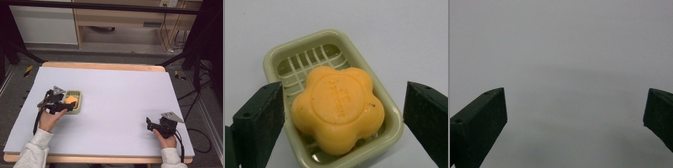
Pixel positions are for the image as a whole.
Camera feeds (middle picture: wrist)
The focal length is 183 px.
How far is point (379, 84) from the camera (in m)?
0.15
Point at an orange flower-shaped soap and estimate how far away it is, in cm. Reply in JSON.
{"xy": [338, 108], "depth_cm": 11.9}
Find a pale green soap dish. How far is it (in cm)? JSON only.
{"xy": [285, 54], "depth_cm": 17.4}
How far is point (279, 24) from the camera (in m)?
0.23
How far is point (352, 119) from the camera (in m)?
0.12
